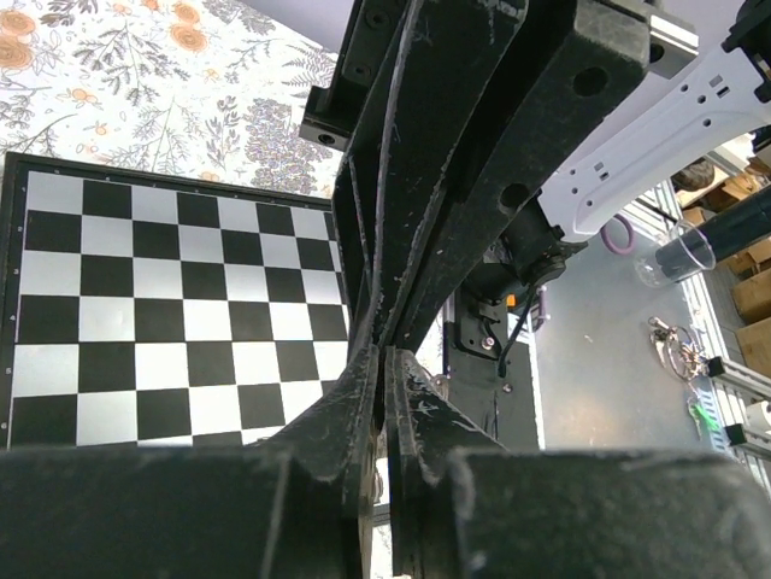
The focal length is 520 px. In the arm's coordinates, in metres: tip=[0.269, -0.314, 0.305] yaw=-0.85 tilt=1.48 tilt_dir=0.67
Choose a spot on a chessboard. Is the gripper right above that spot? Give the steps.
Chessboard: at (168, 338)
Spot straight below the gripper: (191, 523)
Gap right in the image ≈ -0.048 m
Gap up in the image ≈ 0.123 m
Image right, in the arm's axes = (cos(yaw), sin(yaw)) = (cos(-0.85), sin(-0.85)) = (0.660, -0.751)
Image up, in the arm's axes = (-sin(yaw), cos(yaw)) = (0.751, 0.660)
Move = gap right · image right + gap up · image up = -0.048 · (0.660, -0.751) + 0.123 · (0.751, 0.660) = (0.061, 0.117) m
Target = tip + move = (0.269, -0.314) + (0.061, 0.117) = (0.330, -0.197) m
Distance to move = √(0.061² + 0.117²) = 0.132 m
Lined up (within 0.02 m)? 0.132 ≥ 0.02, so no
